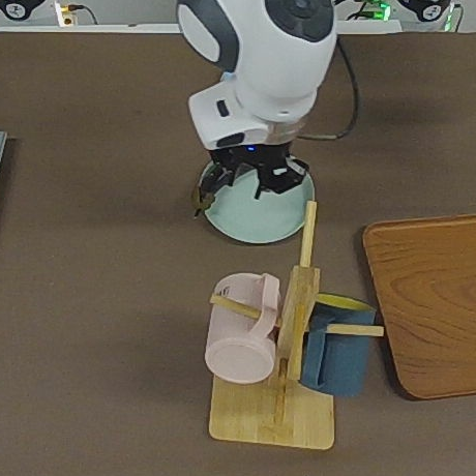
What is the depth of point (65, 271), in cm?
94.8
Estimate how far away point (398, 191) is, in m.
1.039
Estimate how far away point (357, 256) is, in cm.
96.9
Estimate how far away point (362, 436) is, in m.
0.821
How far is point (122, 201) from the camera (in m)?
1.020
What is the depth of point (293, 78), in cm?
60.0
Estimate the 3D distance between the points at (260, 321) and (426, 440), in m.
0.323
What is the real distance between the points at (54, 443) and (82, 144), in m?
0.473
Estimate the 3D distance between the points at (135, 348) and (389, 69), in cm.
68.9
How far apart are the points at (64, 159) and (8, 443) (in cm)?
44.1
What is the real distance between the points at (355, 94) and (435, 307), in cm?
41.8
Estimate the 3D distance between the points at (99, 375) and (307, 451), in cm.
29.0
